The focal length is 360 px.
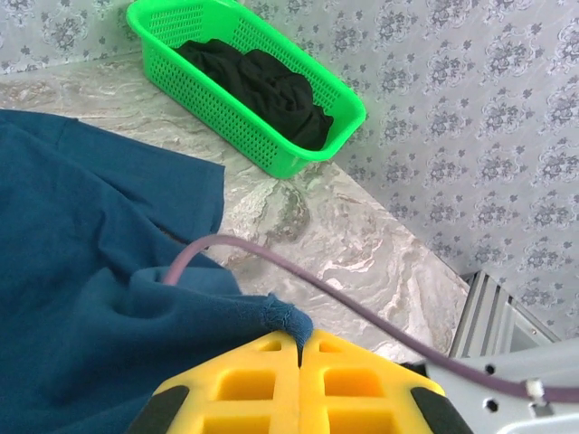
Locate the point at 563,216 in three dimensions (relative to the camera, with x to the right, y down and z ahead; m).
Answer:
(0.439, -0.002, 0.572)

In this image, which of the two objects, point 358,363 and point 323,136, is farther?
point 323,136

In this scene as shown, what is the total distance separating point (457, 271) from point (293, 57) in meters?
0.534

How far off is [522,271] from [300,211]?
433 mm

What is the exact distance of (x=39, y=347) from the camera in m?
0.312

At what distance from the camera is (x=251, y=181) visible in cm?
55.3

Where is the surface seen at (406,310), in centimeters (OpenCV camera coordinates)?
(17.2, 14.2, 54.1)

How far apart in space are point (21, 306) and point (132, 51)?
46.7 cm

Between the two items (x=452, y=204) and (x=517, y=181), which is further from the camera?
(x=452, y=204)

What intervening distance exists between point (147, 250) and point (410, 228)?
1.744 ft

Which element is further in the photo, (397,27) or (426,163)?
(426,163)

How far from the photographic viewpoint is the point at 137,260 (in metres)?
0.381

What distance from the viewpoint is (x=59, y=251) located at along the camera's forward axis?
0.360 metres

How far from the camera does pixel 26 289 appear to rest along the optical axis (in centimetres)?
33.2

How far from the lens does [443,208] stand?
0.676 m

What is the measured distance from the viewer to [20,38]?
0.469 m

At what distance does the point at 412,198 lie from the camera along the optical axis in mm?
701

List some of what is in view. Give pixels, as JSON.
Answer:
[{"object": "purple cable", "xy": [362, 307]}]
